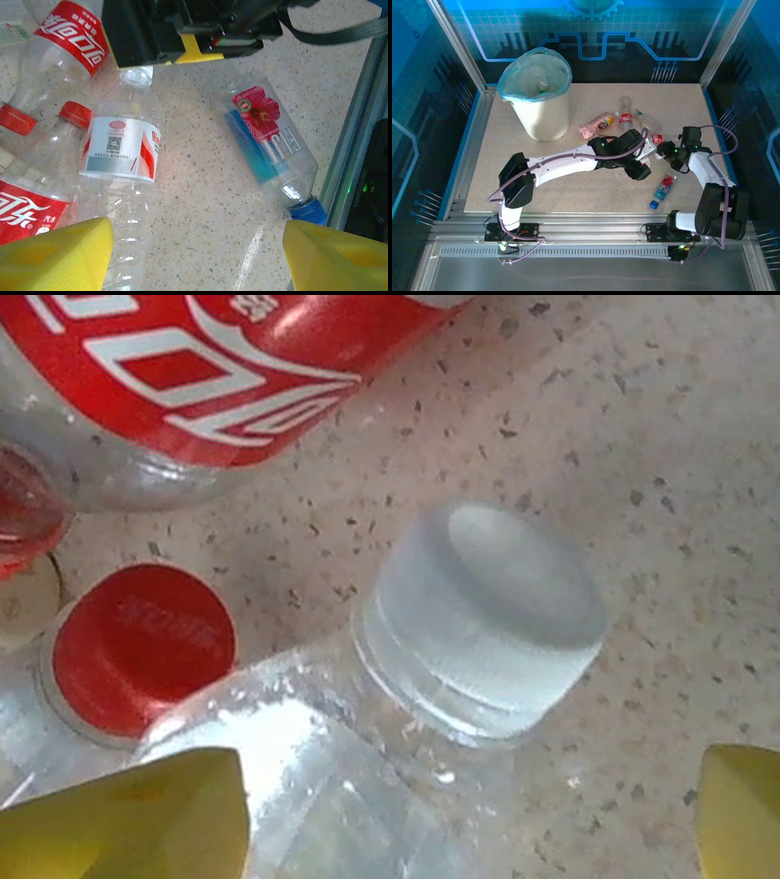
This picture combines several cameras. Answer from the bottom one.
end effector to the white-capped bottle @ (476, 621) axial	2.5 cm.
